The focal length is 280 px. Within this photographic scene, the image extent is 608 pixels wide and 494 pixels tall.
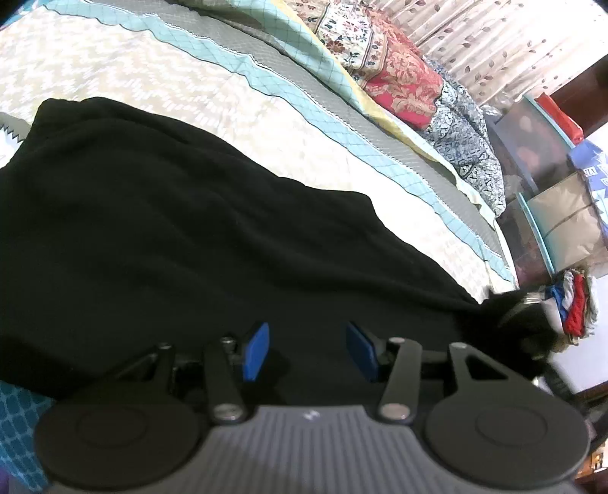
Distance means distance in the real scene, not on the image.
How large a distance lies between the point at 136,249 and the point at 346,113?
0.46 metres

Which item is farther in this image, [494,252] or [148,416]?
[494,252]

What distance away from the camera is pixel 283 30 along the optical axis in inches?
16.22

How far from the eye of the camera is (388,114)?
578mm

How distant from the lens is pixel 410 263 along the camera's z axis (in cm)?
32.9

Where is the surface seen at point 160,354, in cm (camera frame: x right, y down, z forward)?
(-5.2, 3.2, 8.3)

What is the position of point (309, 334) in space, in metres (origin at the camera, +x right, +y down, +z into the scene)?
(-0.002, 0.055, 0.212)

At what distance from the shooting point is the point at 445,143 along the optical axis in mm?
708

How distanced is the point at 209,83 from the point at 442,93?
0.65m

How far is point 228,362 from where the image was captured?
8.4 cm

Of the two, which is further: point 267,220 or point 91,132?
point 267,220

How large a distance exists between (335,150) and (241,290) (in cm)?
28.3

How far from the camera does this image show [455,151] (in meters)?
0.73

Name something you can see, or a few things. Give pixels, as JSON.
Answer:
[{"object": "curtain", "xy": [494, 42]}, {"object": "pants", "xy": [505, 304]}]

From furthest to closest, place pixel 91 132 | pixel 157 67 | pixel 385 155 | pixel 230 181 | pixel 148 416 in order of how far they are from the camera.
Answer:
pixel 385 155
pixel 157 67
pixel 230 181
pixel 91 132
pixel 148 416

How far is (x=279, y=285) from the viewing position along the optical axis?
0.21 m

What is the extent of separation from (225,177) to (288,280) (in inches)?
3.73

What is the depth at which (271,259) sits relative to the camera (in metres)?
0.21
